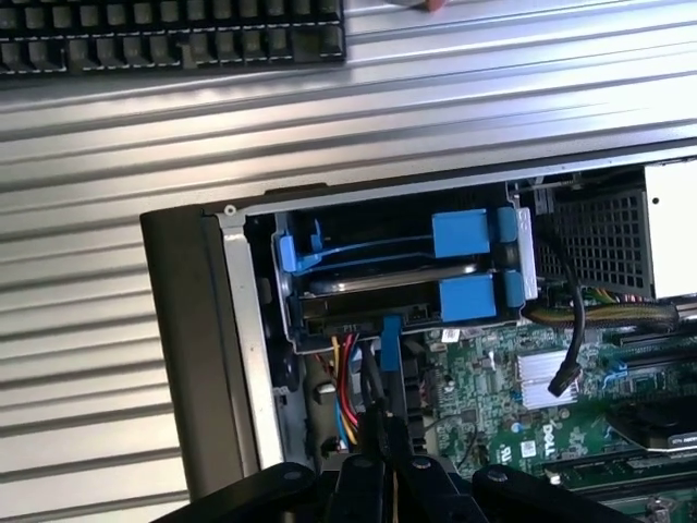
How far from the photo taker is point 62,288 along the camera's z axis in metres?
0.357

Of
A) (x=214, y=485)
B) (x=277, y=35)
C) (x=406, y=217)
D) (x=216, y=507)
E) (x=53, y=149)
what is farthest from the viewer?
(x=53, y=149)

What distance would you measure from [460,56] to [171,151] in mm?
253

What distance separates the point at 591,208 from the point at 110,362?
0.379m

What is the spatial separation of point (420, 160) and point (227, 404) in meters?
0.253

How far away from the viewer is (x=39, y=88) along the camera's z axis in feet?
1.125

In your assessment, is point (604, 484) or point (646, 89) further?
point (646, 89)

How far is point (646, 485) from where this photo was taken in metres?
0.349

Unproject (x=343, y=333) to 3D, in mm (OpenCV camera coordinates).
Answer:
(-2, 31, 200)

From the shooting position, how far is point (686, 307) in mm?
341

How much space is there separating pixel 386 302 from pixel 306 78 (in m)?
0.227

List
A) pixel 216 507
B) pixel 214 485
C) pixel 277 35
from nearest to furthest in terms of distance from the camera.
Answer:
1. pixel 216 507
2. pixel 214 485
3. pixel 277 35

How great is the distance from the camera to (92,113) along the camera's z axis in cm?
34.7

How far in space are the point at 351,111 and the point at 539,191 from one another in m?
0.189

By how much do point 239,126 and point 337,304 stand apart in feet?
0.700

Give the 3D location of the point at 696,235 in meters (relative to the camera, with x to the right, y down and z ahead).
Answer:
(0.163, -0.014, 0.198)

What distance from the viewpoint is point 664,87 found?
14.30 inches

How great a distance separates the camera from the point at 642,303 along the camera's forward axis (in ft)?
0.872

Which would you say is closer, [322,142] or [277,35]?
[277,35]

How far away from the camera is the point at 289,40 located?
1.048 ft

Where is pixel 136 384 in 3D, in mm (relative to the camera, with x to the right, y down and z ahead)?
(-181, 101, 365)

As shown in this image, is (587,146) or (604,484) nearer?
(604,484)

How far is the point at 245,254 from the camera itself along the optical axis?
18.8 cm
